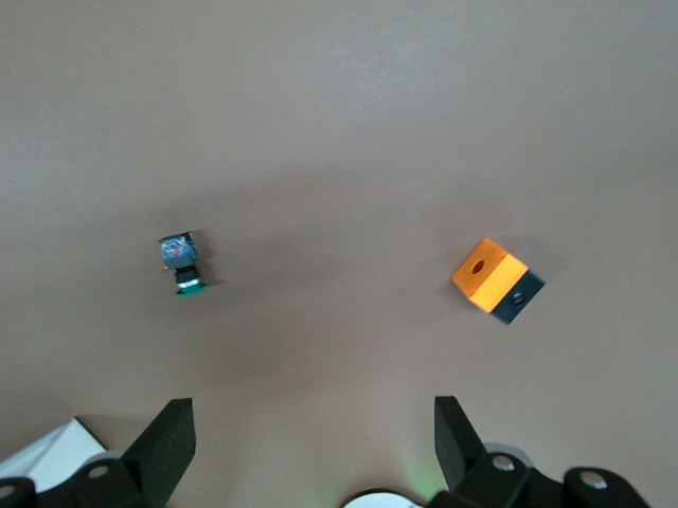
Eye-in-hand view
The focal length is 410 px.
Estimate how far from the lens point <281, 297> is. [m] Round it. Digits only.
0.56
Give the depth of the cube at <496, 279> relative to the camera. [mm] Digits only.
489
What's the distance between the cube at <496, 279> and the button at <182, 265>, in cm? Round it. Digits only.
38
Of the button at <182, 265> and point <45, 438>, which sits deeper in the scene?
point <45, 438>
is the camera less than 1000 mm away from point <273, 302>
yes
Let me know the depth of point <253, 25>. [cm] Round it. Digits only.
46
